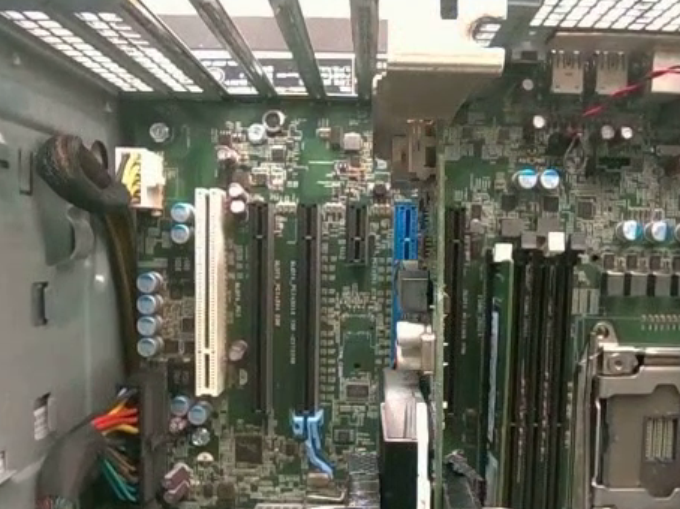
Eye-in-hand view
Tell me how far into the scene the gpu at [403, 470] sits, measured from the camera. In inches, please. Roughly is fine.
5 in

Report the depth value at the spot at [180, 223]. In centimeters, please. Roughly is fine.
25 cm

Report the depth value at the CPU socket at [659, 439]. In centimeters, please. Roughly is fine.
25 cm

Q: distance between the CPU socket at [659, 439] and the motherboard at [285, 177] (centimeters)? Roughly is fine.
20 cm

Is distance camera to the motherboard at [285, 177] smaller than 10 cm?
no

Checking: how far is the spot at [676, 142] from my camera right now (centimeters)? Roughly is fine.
25 cm

